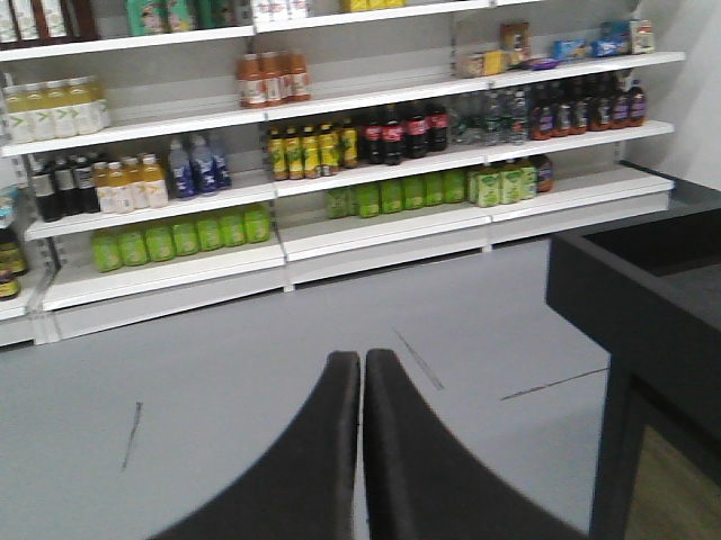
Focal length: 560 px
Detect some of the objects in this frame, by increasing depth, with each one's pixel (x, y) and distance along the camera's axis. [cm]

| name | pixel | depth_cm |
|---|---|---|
| pale yellow bottle | [58, 98] | 188.9 |
| pale yellow bottle | [43, 127] | 191.1 |
| pale yellow bottle | [117, 180] | 201.6 |
| yellow bottle | [104, 191] | 202.0 |
| pale yellow bottle | [153, 177] | 204.2 |
| pale yellow bottle | [131, 164] | 204.2 |
| white shelf | [78, 284] | 215.9 |
| white shelf | [249, 187] | 220.2 |
| dark soda bottle | [392, 129] | 222.9 |
| dark soda bottle | [416, 137] | 227.9 |
| dark soda bottle | [437, 117] | 228.9 |
| white shelf | [626, 62] | 234.5 |
| white shelf | [326, 236] | 236.8 |
| white shelf | [616, 182] | 265.1 |

